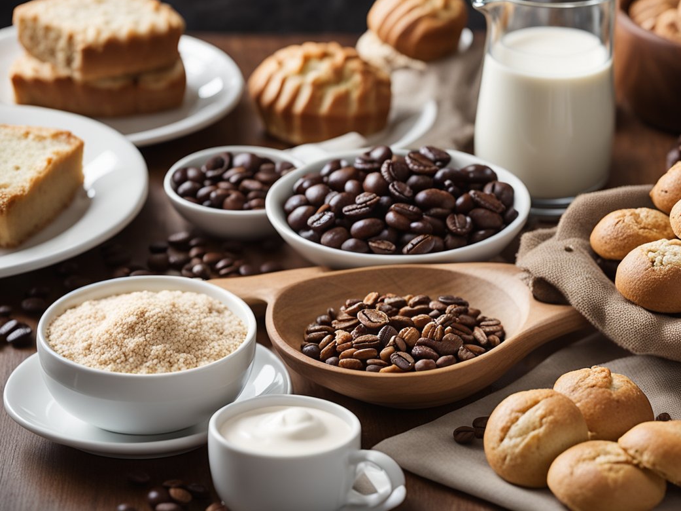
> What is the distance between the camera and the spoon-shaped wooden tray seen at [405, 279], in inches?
around 31.2 in
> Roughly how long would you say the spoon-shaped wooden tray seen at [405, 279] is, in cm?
around 20.0 cm
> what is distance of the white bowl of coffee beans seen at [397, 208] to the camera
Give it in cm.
around 82.3 cm
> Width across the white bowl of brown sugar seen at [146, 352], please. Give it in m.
around 0.103 m
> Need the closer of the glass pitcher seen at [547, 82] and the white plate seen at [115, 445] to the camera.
the white plate
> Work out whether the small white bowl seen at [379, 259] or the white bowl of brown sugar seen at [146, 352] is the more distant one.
the small white bowl
